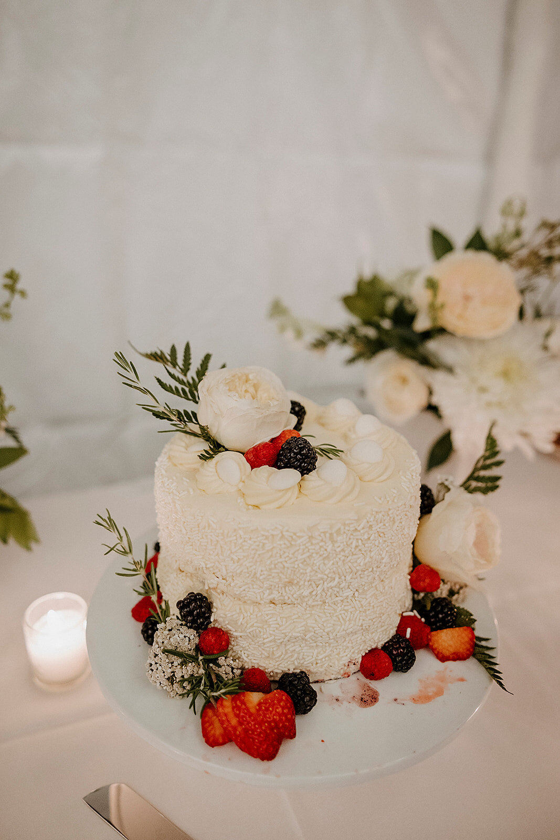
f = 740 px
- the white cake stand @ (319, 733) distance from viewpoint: 0.44 meters.
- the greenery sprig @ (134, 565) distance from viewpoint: 0.50 meters.
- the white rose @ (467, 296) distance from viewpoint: 0.61 meters.
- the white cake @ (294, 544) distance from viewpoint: 0.44 meters.
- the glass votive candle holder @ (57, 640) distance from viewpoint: 0.52 meters.
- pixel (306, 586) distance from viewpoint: 0.45 meters.
